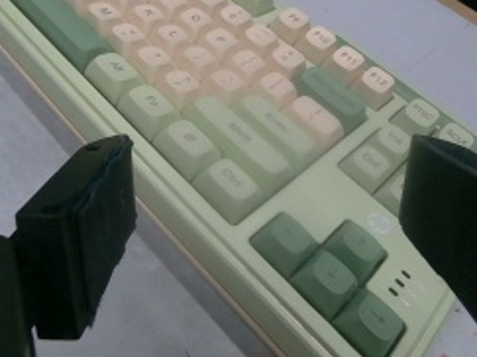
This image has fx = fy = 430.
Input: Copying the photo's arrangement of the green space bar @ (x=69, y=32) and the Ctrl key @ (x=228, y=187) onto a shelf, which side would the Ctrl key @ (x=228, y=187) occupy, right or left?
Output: right
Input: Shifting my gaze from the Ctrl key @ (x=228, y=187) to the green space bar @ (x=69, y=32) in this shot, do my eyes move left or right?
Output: left
